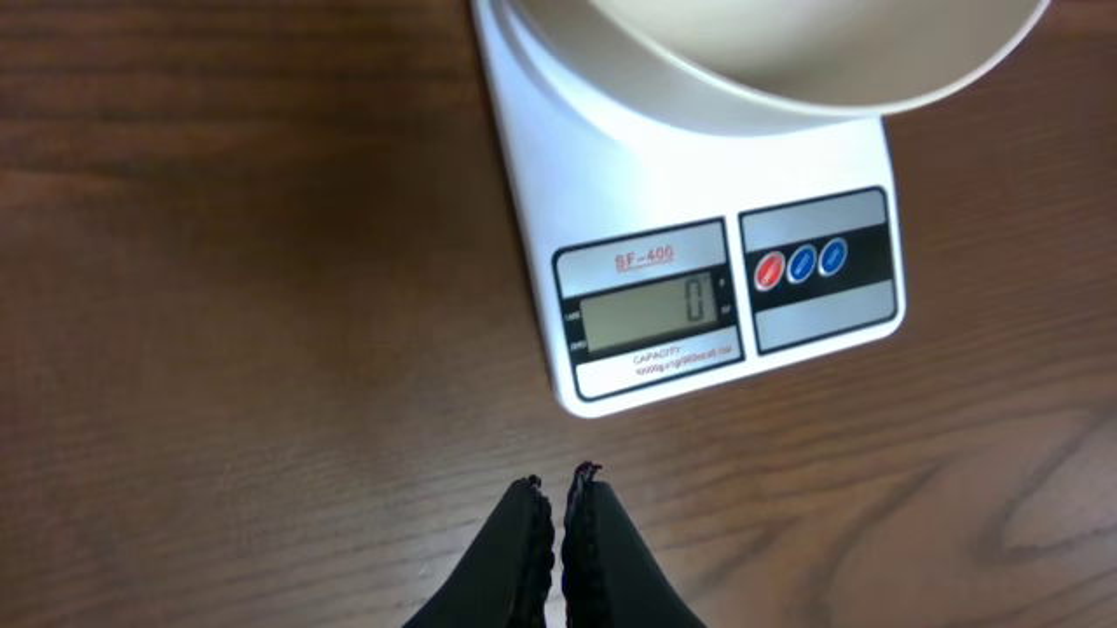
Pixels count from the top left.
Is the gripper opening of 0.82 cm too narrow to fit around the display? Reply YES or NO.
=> YES
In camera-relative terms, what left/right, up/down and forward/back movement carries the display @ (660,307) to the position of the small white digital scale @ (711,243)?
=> 1.9 cm right, 2.4 cm up and 0.3 cm forward
